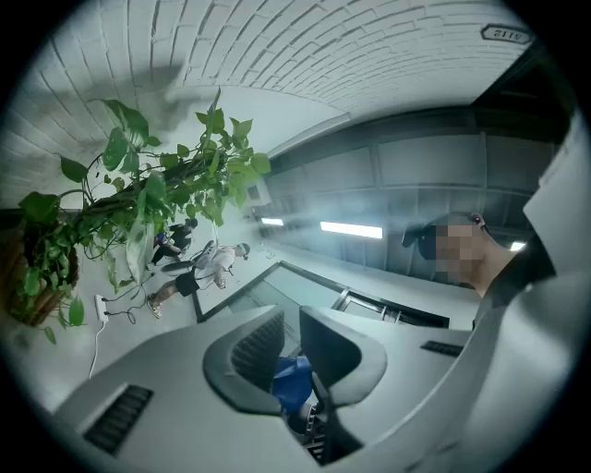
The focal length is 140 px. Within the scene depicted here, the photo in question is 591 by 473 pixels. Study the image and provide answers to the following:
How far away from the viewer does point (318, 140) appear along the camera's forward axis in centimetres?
239.2

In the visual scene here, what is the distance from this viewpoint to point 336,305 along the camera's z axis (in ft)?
7.646

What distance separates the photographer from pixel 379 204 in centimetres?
220.1

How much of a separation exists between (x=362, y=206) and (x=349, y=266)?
58.57 inches

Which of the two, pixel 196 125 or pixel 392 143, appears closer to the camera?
pixel 196 125

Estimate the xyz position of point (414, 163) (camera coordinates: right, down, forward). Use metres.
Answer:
(1.487, -0.917, 1.302)

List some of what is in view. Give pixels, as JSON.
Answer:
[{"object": "plant", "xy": [139, 199]}]

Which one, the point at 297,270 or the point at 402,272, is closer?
the point at 402,272

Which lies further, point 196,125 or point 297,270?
point 297,270

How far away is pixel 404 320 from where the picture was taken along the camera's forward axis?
5.846 ft

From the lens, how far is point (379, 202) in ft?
7.172

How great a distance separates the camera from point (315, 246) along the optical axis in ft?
13.036

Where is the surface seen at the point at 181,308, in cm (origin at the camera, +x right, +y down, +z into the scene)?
(-289.5, 183.5, 275.4)

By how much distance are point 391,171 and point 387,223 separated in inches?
39.22

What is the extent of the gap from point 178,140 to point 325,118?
4.906 feet

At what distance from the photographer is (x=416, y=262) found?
2125mm

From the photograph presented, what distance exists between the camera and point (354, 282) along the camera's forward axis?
271.4cm

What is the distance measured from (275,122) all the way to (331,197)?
78.61 inches
